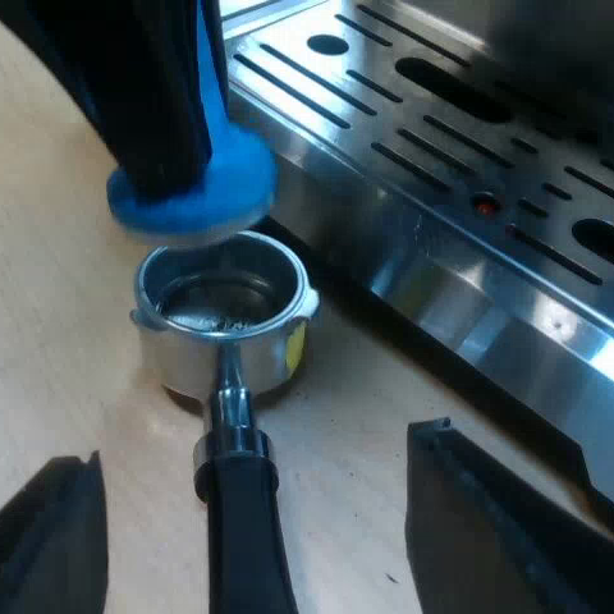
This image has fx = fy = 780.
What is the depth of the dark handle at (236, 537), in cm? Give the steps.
Actual span ≈ 2.0 cm
Edges: (208, 541), (281, 533)
Apparent span = √((281 - 208)² + (541 - 533)²) = 73 px
Distance from the camera = focal length · actual span / apparent span = 780 · 2.0 / 73 = 21.4 cm
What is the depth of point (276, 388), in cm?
28.6
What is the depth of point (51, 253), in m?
0.33
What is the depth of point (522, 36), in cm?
34.2
